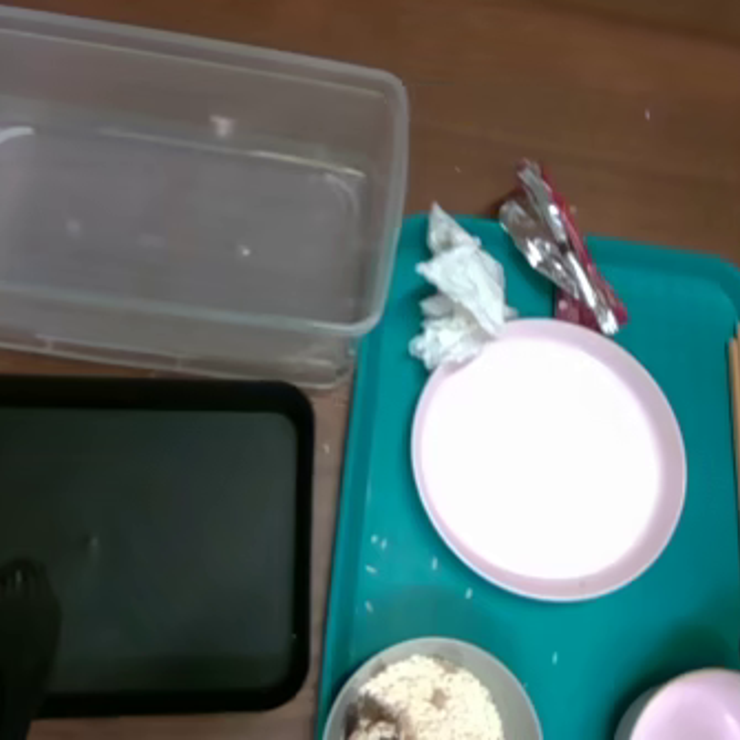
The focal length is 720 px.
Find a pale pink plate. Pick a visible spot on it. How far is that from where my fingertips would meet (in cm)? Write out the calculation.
Where the fingertips would meet: pixel (396, 598), depth ≈ 9.5 cm
Pale pink plate: pixel (546, 434), depth ≈ 49.4 cm
Forward = object depth − fingertip depth = 49.4 − 9.5 = 39.9 cm
Right of the fingertips ≈ 9.9 cm
Down from the fingertips ≈ 2.8 cm
Straight-line distance = √(forward² + right² + down²) = √(39.9² + 9.9² + 2.8²) = 41.2 cm
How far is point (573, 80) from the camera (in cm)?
61.8
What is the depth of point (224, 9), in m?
0.592
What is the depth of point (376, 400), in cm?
48.7
